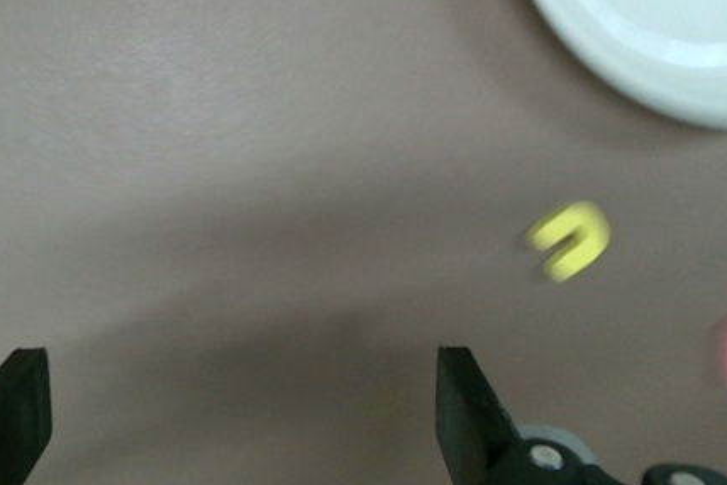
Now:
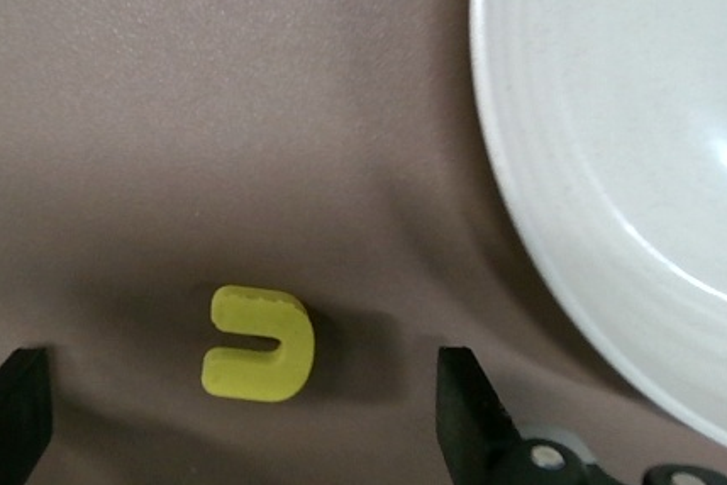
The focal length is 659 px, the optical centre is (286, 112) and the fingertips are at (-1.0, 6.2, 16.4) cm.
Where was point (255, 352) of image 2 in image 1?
[572, 243]
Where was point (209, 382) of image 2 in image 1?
[562, 273]
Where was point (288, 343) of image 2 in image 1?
[586, 229]
